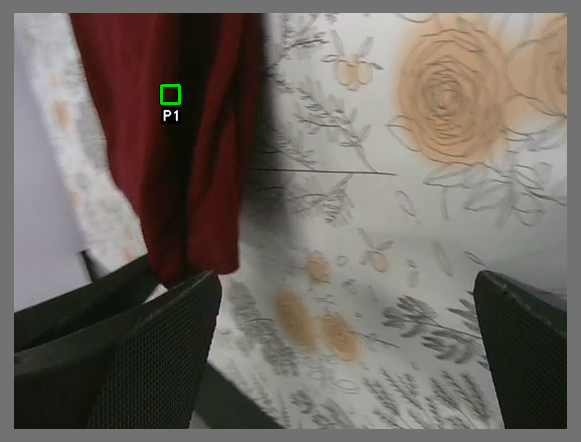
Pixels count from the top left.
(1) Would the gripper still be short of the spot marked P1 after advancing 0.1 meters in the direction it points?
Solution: No
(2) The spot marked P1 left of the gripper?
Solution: Yes
